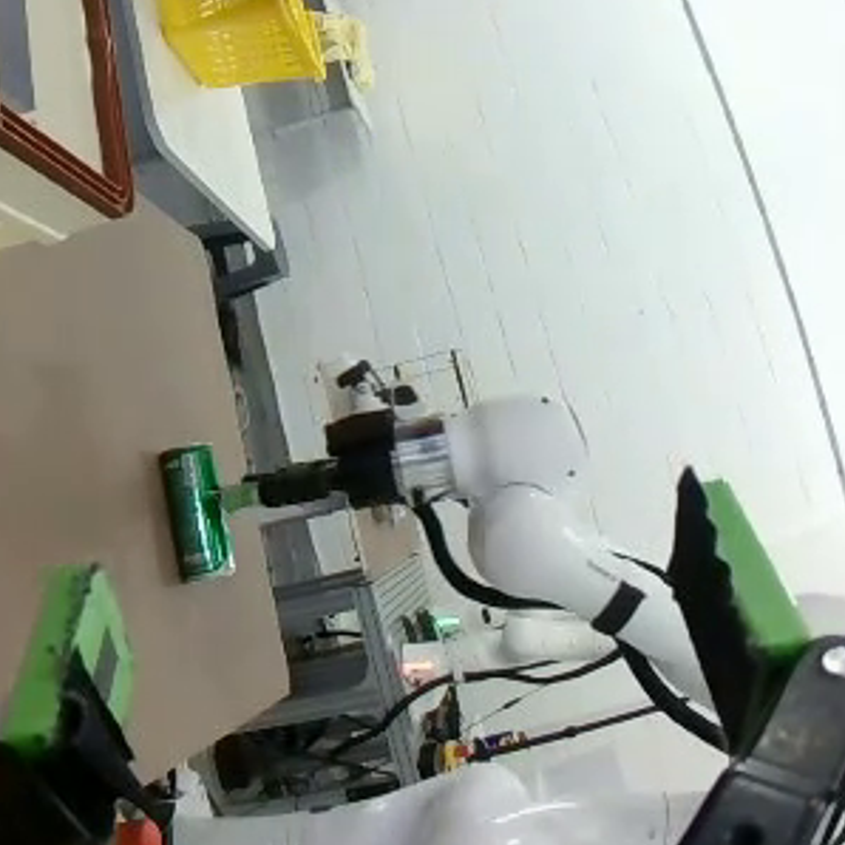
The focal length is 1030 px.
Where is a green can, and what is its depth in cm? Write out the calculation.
Location: (191, 474)
Endpoints: (185, 450), (209, 578)
Size in pixels = √((209 - 185)² + (578 - 450)²) = 130 px
Actual size ≈ 12.8 cm
Depth = focal length × actual size / size in pixels = 1030 × 12.8 / 130 = 101.4 cm
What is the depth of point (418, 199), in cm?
457.2
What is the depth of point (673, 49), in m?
4.280
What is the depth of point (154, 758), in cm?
78.0
